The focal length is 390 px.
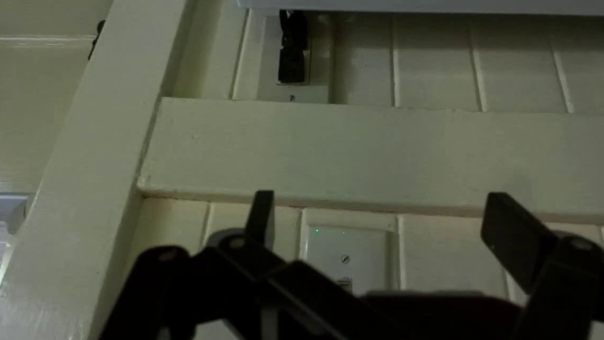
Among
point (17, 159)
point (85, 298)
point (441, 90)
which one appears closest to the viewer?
point (85, 298)

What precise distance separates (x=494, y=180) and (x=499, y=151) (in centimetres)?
2.9

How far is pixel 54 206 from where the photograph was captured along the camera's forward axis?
1.111 feet

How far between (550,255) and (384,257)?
0.213 m

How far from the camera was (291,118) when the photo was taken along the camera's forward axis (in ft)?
1.202

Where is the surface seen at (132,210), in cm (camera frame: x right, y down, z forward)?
(-14.8, 3.5, 34.3)

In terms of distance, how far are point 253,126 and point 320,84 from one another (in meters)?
0.086

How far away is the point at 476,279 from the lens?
31.2 cm

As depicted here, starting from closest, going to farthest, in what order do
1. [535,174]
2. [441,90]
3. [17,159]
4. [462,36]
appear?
1. [535,174]
2. [441,90]
3. [462,36]
4. [17,159]

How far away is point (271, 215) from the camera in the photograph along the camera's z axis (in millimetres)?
142

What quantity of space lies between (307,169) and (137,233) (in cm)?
15.9

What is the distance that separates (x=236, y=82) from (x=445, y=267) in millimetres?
273

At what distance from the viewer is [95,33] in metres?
0.596

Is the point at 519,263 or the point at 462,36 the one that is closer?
the point at 519,263

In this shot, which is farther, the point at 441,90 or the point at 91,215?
the point at 441,90

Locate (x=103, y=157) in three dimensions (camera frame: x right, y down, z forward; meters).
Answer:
(-0.181, -0.011, 0.356)

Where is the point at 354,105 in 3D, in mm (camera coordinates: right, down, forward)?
(50, -62, 370)

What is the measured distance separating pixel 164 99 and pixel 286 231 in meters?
0.180

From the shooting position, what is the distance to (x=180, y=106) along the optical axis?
37.9 centimetres

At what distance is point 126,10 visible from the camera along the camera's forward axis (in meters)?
0.438

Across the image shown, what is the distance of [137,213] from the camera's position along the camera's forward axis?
348 millimetres

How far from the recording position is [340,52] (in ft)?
1.400

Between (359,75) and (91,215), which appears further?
(359,75)
